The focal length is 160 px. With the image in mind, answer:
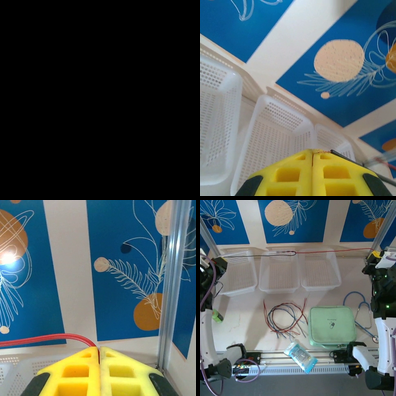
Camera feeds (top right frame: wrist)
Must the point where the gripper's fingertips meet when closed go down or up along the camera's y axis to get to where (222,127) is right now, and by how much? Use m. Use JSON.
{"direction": "down", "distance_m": 0.049}

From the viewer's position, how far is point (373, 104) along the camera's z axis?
26.38 inches

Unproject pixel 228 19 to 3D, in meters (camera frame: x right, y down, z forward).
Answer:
(-0.201, -0.228, 0.481)

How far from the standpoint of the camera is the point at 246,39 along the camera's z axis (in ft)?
1.697

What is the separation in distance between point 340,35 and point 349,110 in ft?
1.140

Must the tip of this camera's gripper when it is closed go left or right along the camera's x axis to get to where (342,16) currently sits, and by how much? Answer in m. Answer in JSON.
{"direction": "right", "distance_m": 0.120}

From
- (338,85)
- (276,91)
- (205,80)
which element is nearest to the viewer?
(205,80)

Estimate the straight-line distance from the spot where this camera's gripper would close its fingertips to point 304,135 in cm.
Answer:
58.3

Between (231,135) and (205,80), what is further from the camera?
(205,80)

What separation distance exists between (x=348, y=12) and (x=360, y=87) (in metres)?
0.284

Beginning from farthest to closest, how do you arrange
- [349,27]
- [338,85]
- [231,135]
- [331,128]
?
1. [331,128]
2. [338,85]
3. [349,27]
4. [231,135]

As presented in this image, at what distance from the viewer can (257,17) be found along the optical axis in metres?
0.469

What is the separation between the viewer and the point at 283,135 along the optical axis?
0.671 meters

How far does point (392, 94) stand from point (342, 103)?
205 mm

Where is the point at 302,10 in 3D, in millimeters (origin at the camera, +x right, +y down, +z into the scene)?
(12, -246, 446)

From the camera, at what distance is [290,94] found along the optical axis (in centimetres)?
66.4

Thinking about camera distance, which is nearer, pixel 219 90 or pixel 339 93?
pixel 219 90

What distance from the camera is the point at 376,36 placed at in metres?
0.479

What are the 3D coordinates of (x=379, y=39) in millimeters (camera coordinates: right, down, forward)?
(257, -184, 485)

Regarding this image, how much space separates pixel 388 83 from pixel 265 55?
0.465 m

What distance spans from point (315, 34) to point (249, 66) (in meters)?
0.258

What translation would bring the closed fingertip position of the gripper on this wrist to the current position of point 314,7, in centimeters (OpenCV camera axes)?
(3.9, -28.5, 34.7)

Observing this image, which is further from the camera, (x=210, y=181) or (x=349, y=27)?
(x=349, y=27)

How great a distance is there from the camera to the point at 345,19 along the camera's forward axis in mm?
453

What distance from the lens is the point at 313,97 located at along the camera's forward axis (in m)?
0.668

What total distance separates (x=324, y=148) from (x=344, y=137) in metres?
0.115

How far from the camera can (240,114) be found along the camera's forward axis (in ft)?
1.989
